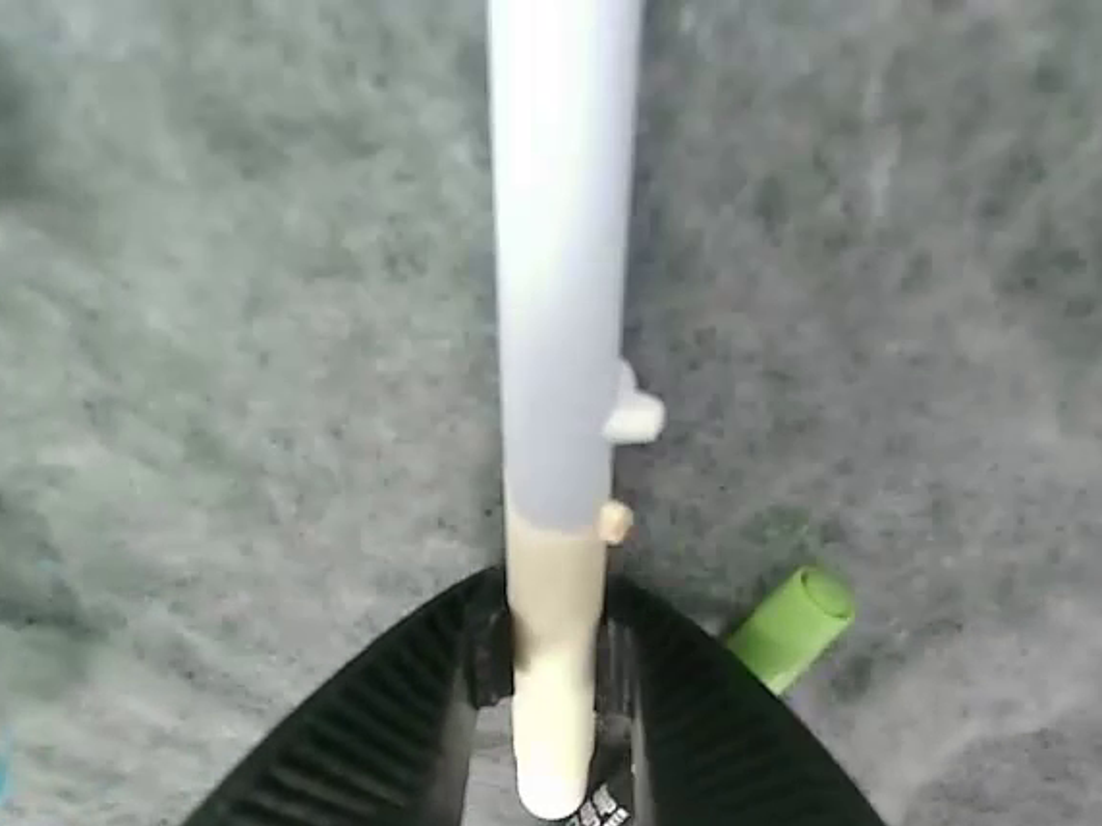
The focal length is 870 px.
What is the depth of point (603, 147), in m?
0.070
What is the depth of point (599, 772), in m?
0.137
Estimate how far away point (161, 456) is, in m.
0.103
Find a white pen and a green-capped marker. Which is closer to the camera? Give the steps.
White pen: at (558, 290), depth ≈ 7.7 cm
Green-capped marker: at (786, 626), depth ≈ 10.8 cm
Comparison: 7.7 < 10.8
Closer: white pen
